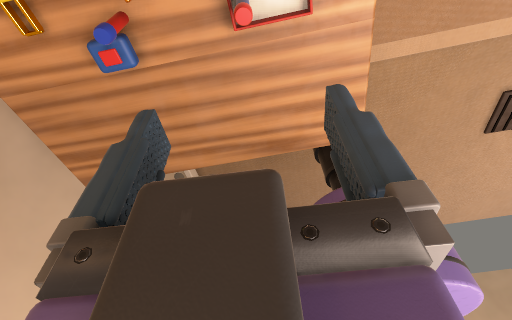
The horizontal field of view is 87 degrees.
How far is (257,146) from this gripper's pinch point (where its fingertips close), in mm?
535

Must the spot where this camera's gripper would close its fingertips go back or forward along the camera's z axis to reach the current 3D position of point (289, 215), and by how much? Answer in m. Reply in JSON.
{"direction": "back", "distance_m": 0.083}

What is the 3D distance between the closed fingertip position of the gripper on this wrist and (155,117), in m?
0.048

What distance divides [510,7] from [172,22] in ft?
5.789

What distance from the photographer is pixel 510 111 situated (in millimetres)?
1796

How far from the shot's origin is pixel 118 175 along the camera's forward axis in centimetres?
11.1

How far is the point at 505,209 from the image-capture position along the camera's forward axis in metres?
2.637

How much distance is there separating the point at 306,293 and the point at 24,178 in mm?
927

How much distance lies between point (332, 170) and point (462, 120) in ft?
5.141

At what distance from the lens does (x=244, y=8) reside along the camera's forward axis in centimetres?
38.4

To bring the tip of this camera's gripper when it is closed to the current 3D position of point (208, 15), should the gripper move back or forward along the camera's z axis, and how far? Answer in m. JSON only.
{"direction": "forward", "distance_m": 0.322}

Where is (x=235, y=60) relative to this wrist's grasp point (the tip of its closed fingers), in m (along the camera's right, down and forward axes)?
(-0.033, -0.175, 0.380)

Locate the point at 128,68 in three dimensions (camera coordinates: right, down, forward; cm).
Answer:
(-24.3, -17.4, 51.0)

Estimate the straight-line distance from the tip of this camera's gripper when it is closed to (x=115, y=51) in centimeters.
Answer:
43.8

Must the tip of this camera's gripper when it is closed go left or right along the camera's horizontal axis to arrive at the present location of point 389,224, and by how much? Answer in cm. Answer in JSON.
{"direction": "right", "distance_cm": 4.1}

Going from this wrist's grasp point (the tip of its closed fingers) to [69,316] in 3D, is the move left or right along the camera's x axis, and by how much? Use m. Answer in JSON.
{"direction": "left", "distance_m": 0.034}

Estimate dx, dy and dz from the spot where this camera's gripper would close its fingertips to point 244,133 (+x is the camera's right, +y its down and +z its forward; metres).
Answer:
(-0.021, -0.041, 0.504)

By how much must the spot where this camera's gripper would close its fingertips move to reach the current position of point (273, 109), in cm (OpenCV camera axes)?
(4.8, -9.2, 46.2)

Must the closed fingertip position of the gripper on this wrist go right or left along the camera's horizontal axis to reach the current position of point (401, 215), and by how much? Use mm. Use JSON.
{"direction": "right", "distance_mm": 45}

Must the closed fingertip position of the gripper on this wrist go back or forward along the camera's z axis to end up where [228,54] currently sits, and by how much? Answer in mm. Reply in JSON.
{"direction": "forward", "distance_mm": 371}
